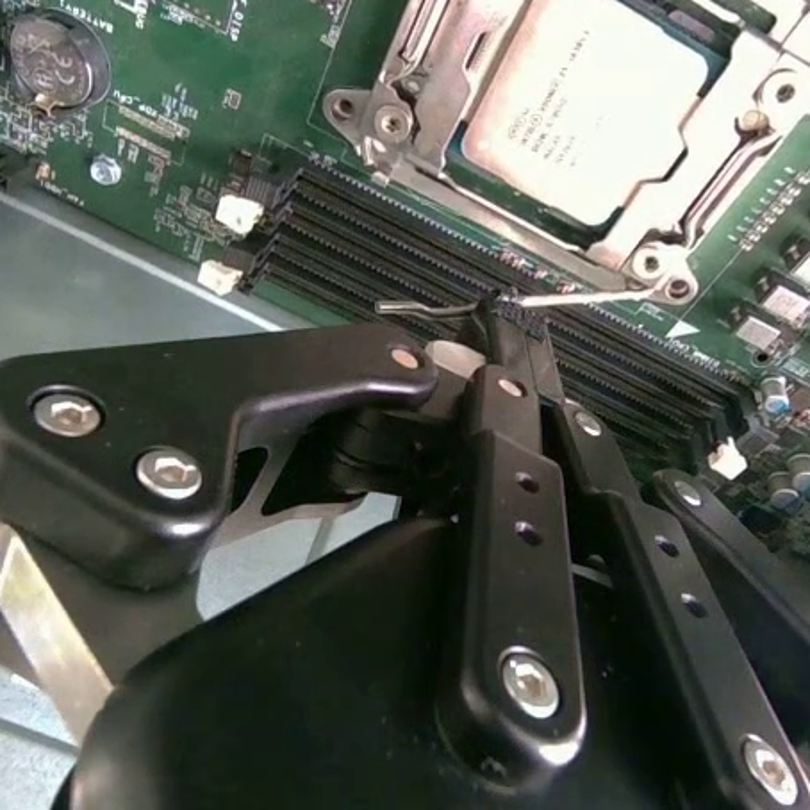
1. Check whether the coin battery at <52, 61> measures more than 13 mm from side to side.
Yep
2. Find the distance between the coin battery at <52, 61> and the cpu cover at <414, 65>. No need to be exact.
87 mm
